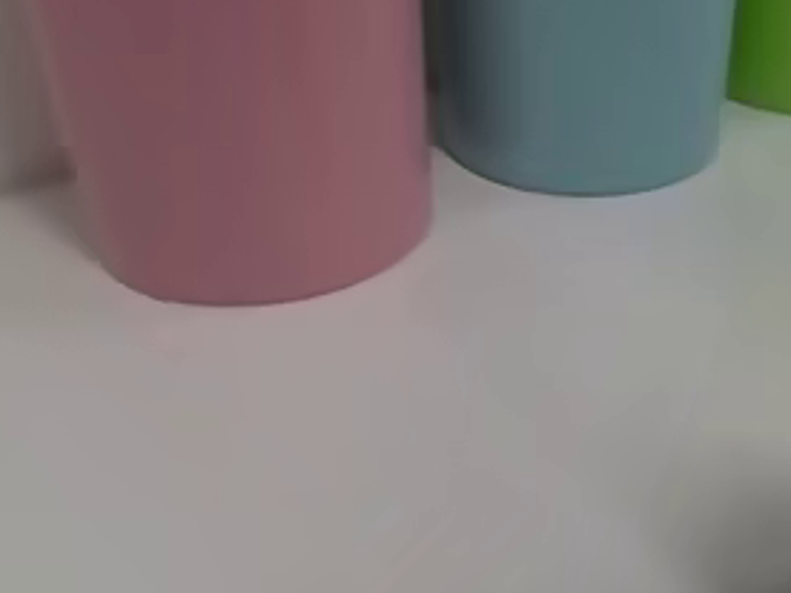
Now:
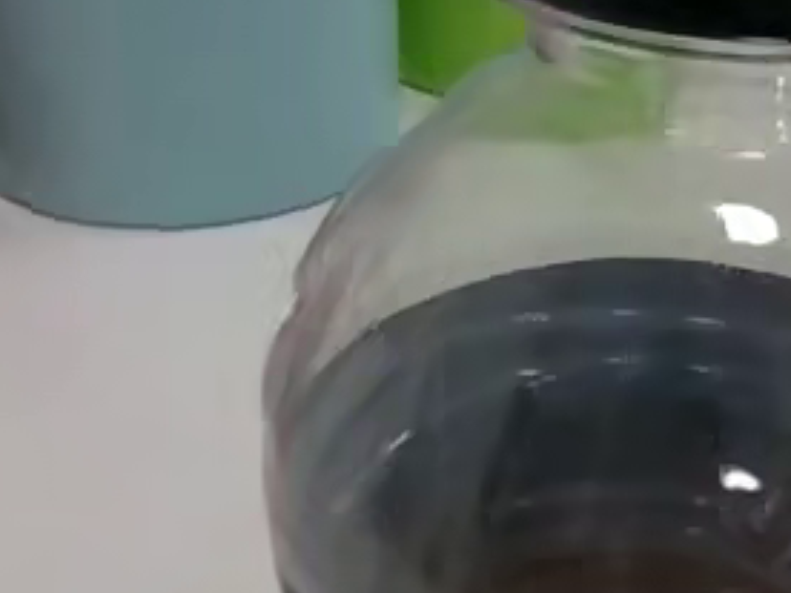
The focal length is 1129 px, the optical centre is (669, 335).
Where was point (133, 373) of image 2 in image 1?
[581, 287]
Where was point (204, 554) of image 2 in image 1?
[652, 391]
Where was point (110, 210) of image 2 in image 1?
[542, 179]
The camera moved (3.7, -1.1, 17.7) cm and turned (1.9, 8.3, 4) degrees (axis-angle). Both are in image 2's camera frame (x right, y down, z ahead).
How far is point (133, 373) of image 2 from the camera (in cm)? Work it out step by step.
Match in image 1: (581, 287)
Lens distortion: small
With the camera's turn undone = (581, 287) rotated by (-1.9, -8.3, -4) degrees = (412, 336)
Parallax in x = 412 - 133 = 279 px
Pixels from centre = 412 - 669 = -257 px
Depth = (focal length × move right - pixels from centre × move ahead) / parallax = (1129 × 3.7 - (-257) × 17.7) / 279 = (4177.3 - (-4548.9)) / 279 = 8726.2 / 279 = 31.3 cm
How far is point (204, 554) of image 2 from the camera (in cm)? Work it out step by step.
Match in image 1: (652, 391)
Lens distortion: small
With the camera's turn undone = (652, 391) rotated by (-1.9, -8.3, -4) degrees = (492, 436)
Parallax in x = 492 - 204 = 288 px
Pixels from centre = 492 - 669 = -177 px
Depth = (focal length × move right - pixels from centre × move ahead) / parallax = (1129 × 3.7 - (-177) × 17.7) / 288 = (4177.3 - (-3132.9)) / 288 = 7310.2 / 288 = 25.4 cm
